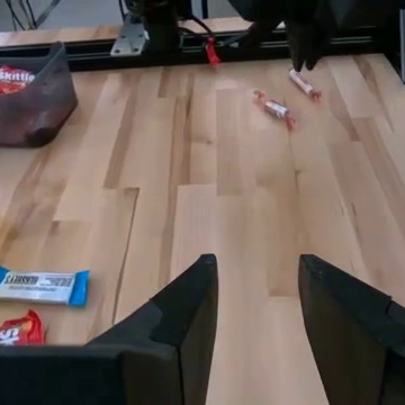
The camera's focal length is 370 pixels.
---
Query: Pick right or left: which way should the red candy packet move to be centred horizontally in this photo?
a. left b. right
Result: b
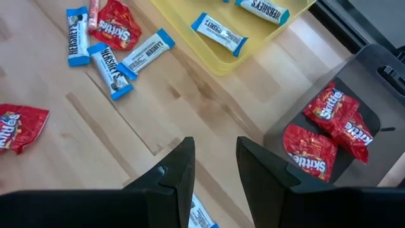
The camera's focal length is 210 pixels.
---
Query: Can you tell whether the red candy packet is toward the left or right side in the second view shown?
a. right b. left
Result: b
